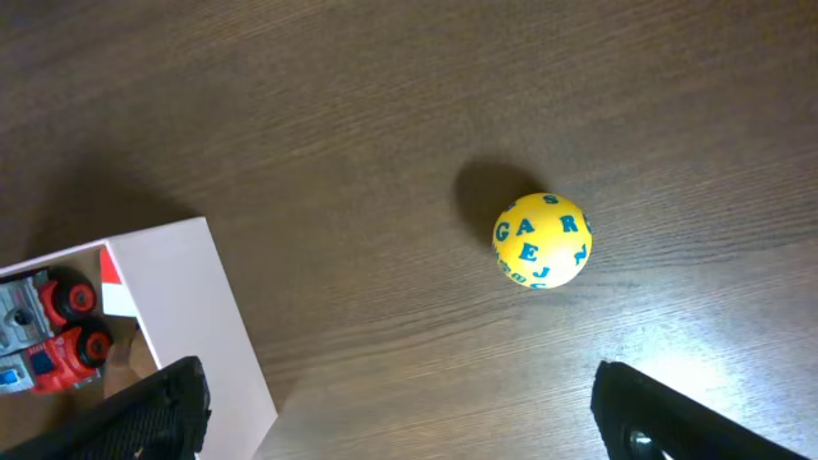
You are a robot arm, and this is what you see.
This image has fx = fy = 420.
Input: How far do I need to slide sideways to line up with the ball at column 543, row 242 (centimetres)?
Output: right 8.6cm
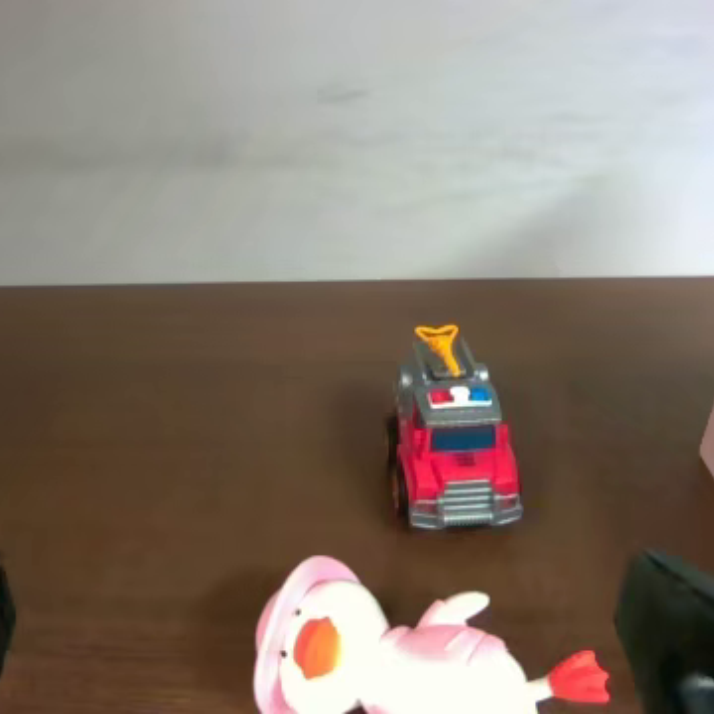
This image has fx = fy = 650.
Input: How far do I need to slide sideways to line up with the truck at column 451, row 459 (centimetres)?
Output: right 6.7cm
